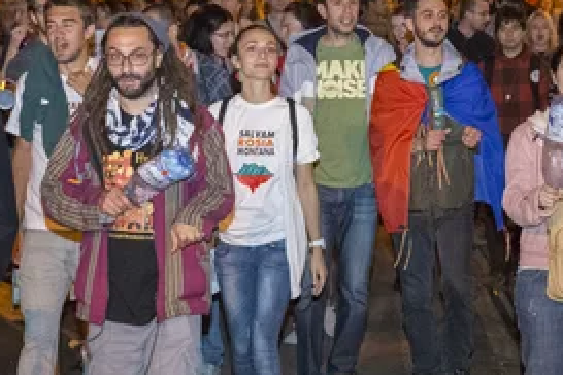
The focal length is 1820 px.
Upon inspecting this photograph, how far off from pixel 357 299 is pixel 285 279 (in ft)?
4.45

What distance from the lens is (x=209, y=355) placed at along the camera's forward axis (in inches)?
388

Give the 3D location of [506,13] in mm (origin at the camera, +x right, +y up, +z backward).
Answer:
(1551, 1202, -12549)

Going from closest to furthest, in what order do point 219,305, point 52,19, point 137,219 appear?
point 137,219, point 52,19, point 219,305

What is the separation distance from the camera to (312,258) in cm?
829

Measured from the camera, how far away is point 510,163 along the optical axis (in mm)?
7153

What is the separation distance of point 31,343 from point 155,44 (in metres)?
1.98

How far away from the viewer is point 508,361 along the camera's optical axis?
10.5 metres

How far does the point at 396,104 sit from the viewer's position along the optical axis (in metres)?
9.09

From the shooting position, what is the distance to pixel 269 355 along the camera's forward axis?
7872mm

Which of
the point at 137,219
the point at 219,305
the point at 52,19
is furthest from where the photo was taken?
the point at 219,305

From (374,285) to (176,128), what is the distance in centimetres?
708

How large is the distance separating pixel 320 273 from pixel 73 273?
112cm

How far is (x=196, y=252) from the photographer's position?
21.3 feet

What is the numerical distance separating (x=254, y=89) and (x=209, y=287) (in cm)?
169

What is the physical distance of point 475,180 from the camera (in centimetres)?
917

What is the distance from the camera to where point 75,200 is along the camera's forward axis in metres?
6.41

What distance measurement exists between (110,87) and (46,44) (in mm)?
2289

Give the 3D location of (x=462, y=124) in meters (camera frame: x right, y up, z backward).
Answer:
(0.90, 0.31, -9.08)

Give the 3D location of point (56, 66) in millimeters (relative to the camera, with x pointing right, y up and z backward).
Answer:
(-1007, 540, -8151)

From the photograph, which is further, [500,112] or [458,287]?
[500,112]

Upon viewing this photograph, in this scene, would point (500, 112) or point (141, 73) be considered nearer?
point (141, 73)

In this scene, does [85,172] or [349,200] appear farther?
[349,200]
